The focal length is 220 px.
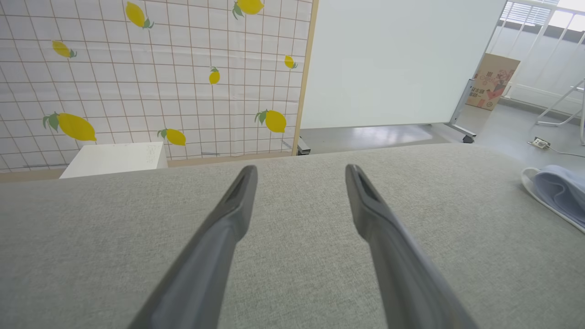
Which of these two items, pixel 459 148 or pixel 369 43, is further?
pixel 369 43

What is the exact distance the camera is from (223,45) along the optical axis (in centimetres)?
63.4

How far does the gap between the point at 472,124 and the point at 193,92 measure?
2066mm

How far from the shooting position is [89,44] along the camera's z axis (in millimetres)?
527

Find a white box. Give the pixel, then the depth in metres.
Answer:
[114,160], 0.616 metres

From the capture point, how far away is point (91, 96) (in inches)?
23.16

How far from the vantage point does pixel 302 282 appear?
161 millimetres

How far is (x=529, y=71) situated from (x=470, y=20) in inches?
83.36

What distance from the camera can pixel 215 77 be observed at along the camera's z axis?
2.211 ft

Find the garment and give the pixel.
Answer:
[555, 192]

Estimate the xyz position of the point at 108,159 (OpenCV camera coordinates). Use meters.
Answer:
(-0.521, 0.007, 0.616)

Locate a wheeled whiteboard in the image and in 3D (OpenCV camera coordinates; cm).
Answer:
[393, 60], at (48.3, -46.3, 105.2)

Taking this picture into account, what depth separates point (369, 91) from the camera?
3.626ft

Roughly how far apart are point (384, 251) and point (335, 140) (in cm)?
119.1

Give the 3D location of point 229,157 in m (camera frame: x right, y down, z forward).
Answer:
(-0.234, 0.001, 0.833)

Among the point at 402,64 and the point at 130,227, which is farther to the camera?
the point at 402,64

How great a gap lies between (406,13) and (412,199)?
102.5 centimetres

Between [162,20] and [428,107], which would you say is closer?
[162,20]

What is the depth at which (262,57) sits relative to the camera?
2.254 feet

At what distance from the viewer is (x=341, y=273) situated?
0.171m
